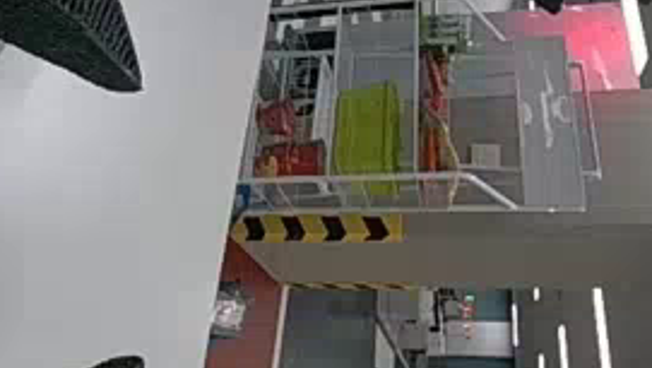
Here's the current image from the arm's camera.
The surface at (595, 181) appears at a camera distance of 210.9 centimeters.
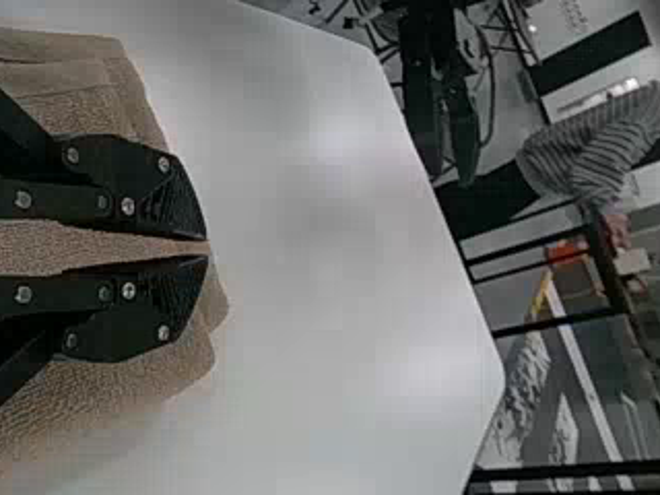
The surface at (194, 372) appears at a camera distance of 26.1 centimeters.
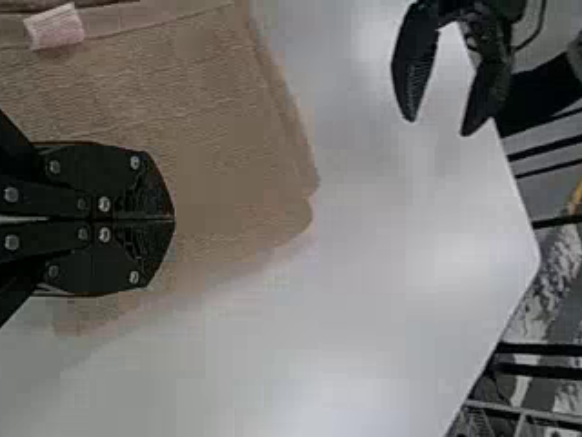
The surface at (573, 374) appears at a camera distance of 188.7 centimeters.
